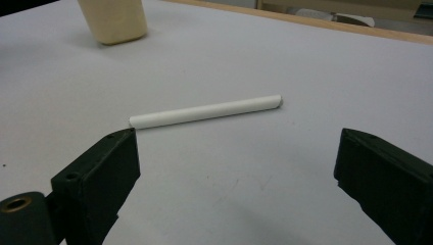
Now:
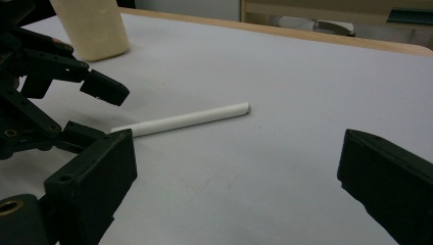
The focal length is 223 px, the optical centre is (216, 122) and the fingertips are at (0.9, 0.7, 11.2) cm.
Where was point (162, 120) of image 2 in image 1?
[185, 111]
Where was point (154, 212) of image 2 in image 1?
[178, 213]
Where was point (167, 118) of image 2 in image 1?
[191, 109]
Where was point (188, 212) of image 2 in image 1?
[216, 215]
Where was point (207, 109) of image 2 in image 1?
[235, 101]
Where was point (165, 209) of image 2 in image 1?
[191, 210]
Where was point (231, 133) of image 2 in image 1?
[261, 128]
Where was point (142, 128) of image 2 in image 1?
[163, 118]
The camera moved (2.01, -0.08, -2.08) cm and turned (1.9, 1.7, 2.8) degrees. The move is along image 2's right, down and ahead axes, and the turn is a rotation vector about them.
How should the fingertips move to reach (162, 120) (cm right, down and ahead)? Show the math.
Match in image 1: (185, 111)
Lens distortion: small
Corrected for the turn = (185, 111) rotated by (-1.9, -1.7, -2.8) degrees = (178, 120)
Parallax in x = 178 - 162 = 16 px
Pixels from centre = 178 - 216 = -38 px
Depth = (focal length * move right - pixels from centre * move ahead) / parallax = (223 * 2.01 - (-38) * (-2.08)) / 16 = (448.23 - 79.04) / 16 = 369.19 / 16 = 23.1 cm
Right of the camera = (x - centre x) * depth / focal length = (162 - 216) * 23.1 / 223 = -5.6 cm
Down from the camera = (y - centre y) * depth / focal length = (120 - 122) * 23.1 / 223 = -0.2 cm
From the fingertips = (right, down, depth) - fingertips = (-5.6, -0.2, 23.1) - (0.9, 0.7, 11.2) = (-6.5, -0.9, 11.9) cm
Would the fingertips close on that exact spot? no
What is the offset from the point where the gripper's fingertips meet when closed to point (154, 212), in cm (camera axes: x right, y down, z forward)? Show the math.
Match in image 1: (178, 213)
Lens distortion: small
Corrected for the turn = (178, 213) rotated by (-1.9, -1.7, -2.8) degrees = (175, 224)
Parallax in x = 175 - 154 = 21 px
Pixels from centre = 175 - 216 = -41 px
Depth = (focal length * move right - pixels from centre * move ahead) / parallax = (223 * 2.01 - (-41) * (-2.08)) / 21 = (448.23 - 85.28) / 21 = 362.95 / 21 = 17.3 cm
Right of the camera = (x - centre x) * depth / focal length = (154 - 216) * 17.3 / 223 = -4.8 cm
Down from the camera = (y - centre y) * depth / focal length = (212 - 122) * 17.3 / 223 = 7.0 cm
From the fingertips = (right, down, depth) - fingertips = (-4.8, 7.0, 17.3) - (0.9, 0.7, 11.2) = (-5.7, 6.3, 6.1) cm
Would the fingertips close on that exact spot? no
